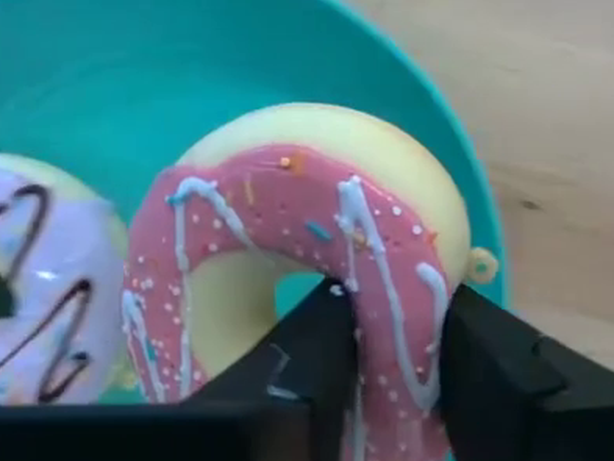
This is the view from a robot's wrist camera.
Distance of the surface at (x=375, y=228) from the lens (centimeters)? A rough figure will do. around 8 centimeters
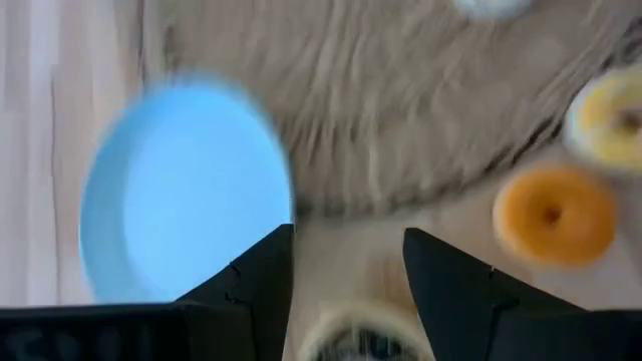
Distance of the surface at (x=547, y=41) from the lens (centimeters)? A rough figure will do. around 18 centimeters
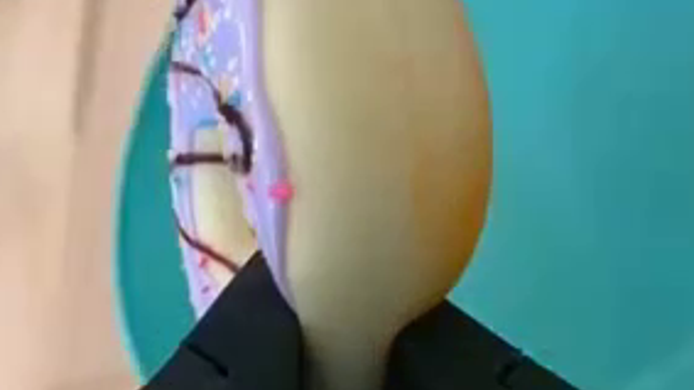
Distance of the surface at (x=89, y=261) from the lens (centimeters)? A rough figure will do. around 26 centimeters
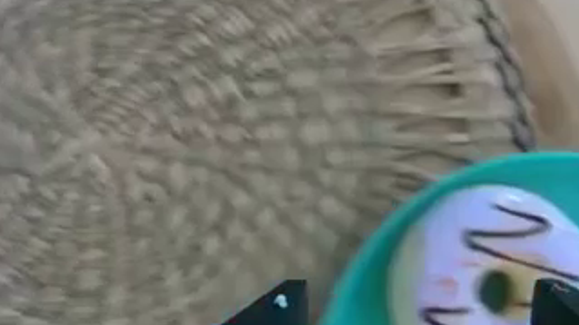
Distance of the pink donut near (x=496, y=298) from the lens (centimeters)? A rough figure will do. around 20 centimeters
